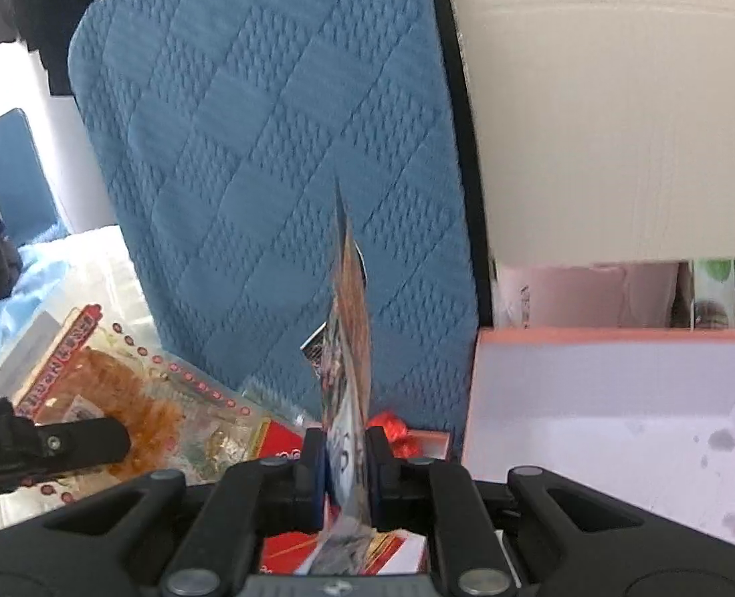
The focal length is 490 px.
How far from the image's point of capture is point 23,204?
5.231 feet

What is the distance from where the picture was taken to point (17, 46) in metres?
1.603

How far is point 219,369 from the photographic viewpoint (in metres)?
0.543

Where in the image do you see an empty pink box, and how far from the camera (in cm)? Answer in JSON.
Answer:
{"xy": [633, 415], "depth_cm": 46.3}

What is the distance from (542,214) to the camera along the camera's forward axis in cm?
41.9

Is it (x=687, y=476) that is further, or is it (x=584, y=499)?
(x=687, y=476)

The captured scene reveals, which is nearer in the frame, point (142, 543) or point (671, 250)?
point (142, 543)

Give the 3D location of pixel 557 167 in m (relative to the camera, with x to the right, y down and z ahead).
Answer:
(0.163, -0.113, 0.396)

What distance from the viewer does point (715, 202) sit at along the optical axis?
14.60 inches

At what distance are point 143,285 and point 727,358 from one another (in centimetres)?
61.3

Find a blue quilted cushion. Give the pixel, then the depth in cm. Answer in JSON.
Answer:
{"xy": [279, 128], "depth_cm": 38.6}

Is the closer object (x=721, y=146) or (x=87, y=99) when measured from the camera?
(x=721, y=146)

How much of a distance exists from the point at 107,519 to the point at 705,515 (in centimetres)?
48.9

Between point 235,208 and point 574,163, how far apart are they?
0.300 m

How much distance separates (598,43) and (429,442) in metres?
0.401

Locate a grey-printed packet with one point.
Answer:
(352, 335)

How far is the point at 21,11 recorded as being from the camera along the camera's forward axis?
3.382 feet

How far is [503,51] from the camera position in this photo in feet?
1.178

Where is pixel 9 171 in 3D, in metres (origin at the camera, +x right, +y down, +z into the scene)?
(-1.383, -0.520, 1.530)

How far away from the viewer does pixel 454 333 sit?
43.7 centimetres
